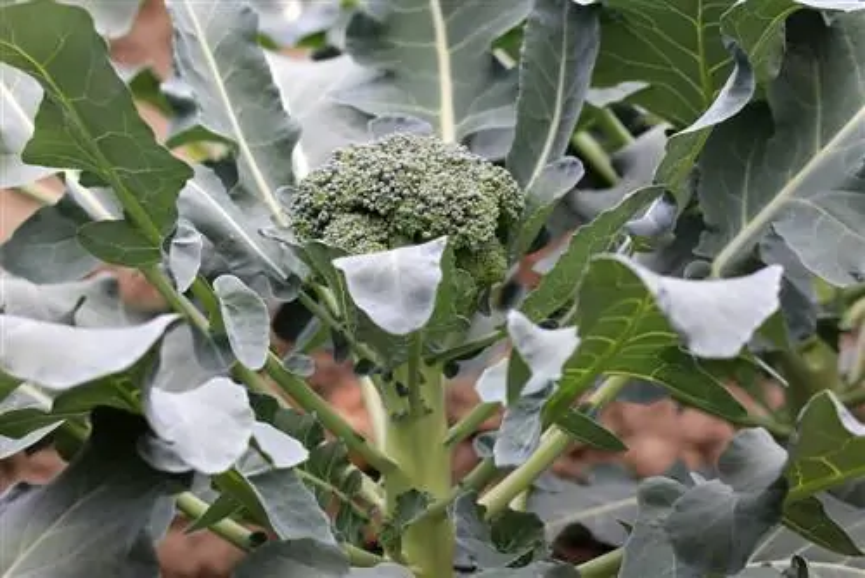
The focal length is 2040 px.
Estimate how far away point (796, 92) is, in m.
1.215
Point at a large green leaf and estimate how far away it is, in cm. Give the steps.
Location: (661, 329)
Opposite edges: (580, 343), (775, 308)
Span in pixels = √((775 − 580)² + (343 − 308)²) = 198 px
Actual span ≈ 9.2 cm
Depth = focal length × actual span ÷ span in pixels = 2040 × 9.2 ÷ 198 = 94.8 cm
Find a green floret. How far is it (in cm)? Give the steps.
Location: (412, 201)
Opposite edges: (296, 191), (521, 211)
Span in pixels = √((521 − 296)² + (211 − 191)²) = 226 px
Actual span ≈ 12.8 cm
Depth = focal length × actual span ÷ span in pixels = 2040 × 12.8 ÷ 226 = 115.5 cm
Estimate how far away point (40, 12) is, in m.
1.012
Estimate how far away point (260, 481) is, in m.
1.046
